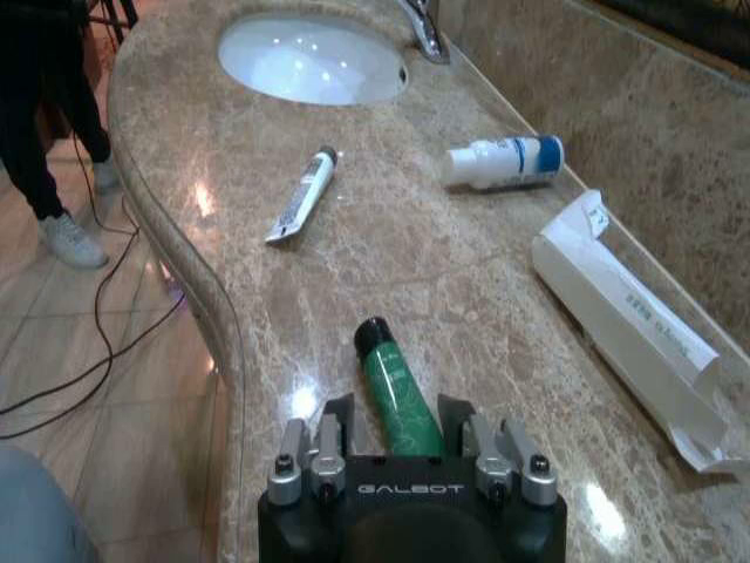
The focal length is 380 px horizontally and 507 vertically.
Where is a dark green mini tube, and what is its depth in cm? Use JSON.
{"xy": [390, 380], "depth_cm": 20.8}
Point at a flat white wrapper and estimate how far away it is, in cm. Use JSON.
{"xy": [627, 310], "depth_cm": 24.2}
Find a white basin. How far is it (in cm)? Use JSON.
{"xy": [312, 60], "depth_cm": 74.1}
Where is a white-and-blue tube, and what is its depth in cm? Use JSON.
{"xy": [504, 160], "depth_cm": 38.9}
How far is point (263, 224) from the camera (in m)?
0.319
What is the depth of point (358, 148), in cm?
43.1
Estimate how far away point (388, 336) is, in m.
0.228
